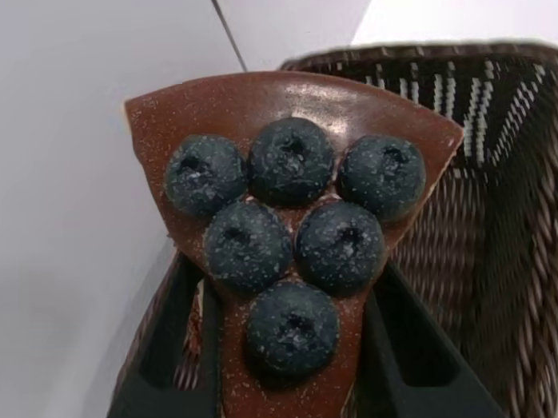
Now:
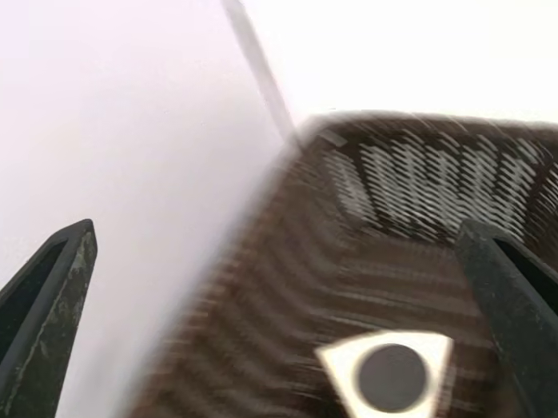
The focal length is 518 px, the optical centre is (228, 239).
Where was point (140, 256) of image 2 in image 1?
[102, 211]
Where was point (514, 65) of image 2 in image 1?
[447, 0]
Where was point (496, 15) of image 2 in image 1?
out of view
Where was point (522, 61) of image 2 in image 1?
out of view
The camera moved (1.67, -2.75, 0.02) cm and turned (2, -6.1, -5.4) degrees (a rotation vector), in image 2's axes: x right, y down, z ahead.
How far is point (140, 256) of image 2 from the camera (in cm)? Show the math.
In image 1: (102, 211)
Lens distortion: small
Without the rotation = (102, 211) rotated by (-2, 6.1, 5.4) degrees = (161, 221)
Shift in y = 221 - 256 = -35 px
Pixels from centre = 221 - 239 = -18 px
Depth = (focal length * move down - pixels from centre * move ahead) / shift = (518 * (-2.75) - (-18) * 0.02) / (-35) = (-1424.5 - (-0.36)) / (-35) = -1424.14 / (-35) = 40.7 cm
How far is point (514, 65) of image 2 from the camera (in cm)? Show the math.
In image 1: (447, 0)
Lens distortion: small
Without the rotation = (447, 0) rotated by (-2, 6.1, 5.4) degrees = (533, 34)
Shift in y = 34 - 65 = -31 px
Pixels from centre = 34 - 239 = -205 px
Depth = (focal length * move down - pixels from centre * move ahead) / shift = (518 * (-2.75) - (-205) * 0.02) / (-31) = (-1424.5 - (-4.1)) / (-31) = -1420.4 / (-31) = 45.8 cm
